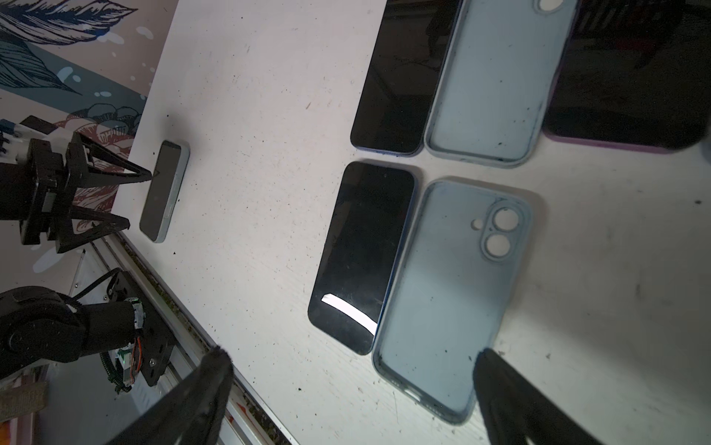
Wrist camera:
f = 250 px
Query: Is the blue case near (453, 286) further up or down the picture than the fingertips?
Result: Up
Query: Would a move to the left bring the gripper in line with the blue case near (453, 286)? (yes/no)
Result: No
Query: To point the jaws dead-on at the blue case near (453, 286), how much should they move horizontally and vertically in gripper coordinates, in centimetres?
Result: Right: 7.4 cm, down: 3.6 cm
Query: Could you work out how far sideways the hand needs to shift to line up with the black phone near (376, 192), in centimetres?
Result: Right: 2.1 cm
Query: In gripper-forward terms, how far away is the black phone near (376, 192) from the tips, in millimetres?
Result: Approximately 139 mm
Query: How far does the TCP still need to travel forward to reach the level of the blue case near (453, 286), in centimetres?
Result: Approximately 8.0 cm
